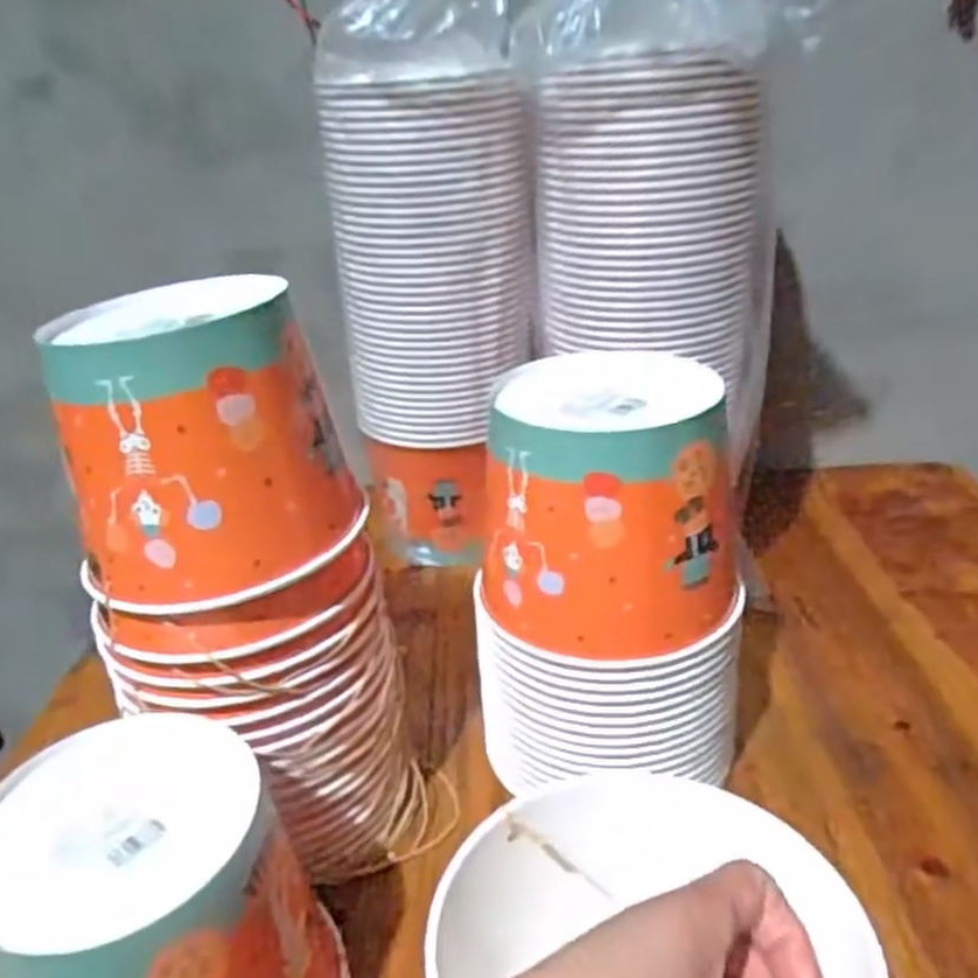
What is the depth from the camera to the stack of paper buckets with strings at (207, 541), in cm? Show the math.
Opposite edges: (195, 280), (318, 882)
Actual size across the line of sight ≈ 34.8 cm
Size in the image = sqrt((318 - 195)^2 + (882 - 280)^2) = 614 px
Focal length ≈ 860 px
Distance from the camera = focal length * actual size / size in the image = 860 * 34.8 / 614 = 48.7 cm
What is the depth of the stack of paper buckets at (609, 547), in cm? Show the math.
Opposite edges: (596, 352), (618, 769)
Actual size across the line of sight ≈ 25.9 cm
Size in the image = sqrt((618 - 596)^2 + (769 - 352)^2) = 418 px
Distance from the camera = focal length * actual size / size in the image = 860 * 25.9 / 418 = 53.3 cm
